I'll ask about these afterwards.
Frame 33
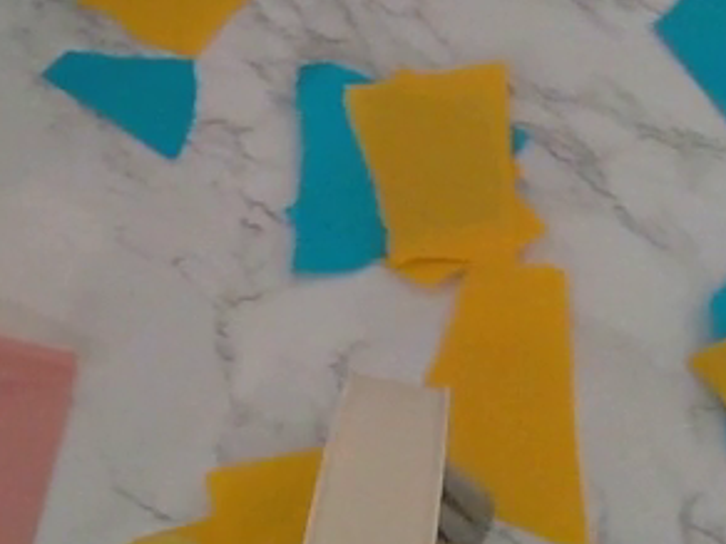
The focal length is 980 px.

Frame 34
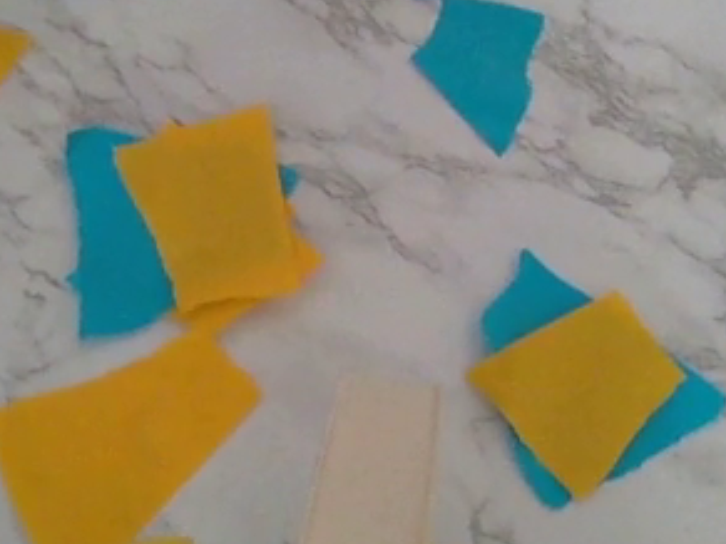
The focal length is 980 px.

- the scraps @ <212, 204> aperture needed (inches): 1.7
